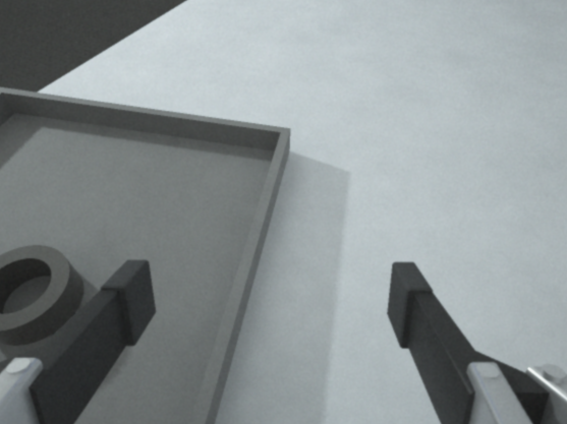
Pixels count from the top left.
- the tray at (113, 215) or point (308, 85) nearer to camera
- the tray at (113, 215)
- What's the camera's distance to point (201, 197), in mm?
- 258 millimeters
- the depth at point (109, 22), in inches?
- 84.1 inches
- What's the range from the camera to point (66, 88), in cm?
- 34.4 centimeters
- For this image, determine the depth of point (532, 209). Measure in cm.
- 26.0 centimeters
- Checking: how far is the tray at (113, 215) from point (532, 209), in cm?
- 29.3 centimeters
